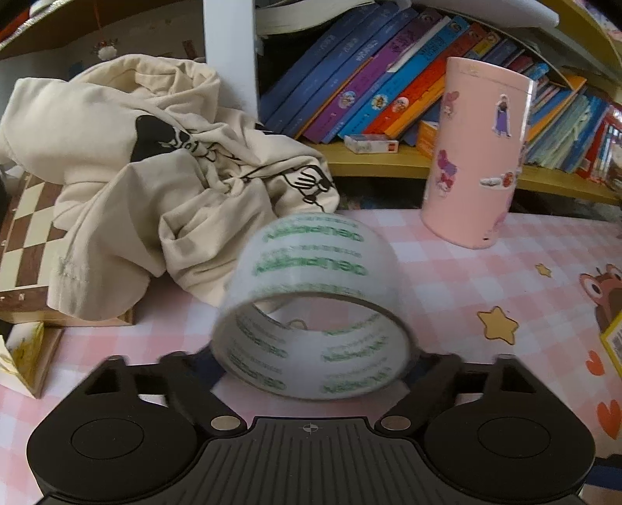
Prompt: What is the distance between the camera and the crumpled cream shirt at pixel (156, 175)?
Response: Looks like 14.7 cm.

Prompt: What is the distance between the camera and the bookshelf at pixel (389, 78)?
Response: Looks like 28.3 cm.

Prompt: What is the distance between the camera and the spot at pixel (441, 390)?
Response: Looks like 7.0 cm.

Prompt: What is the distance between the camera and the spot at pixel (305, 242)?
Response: Looks like 10.2 cm.

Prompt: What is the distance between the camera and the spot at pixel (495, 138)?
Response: Looks like 17.7 cm.

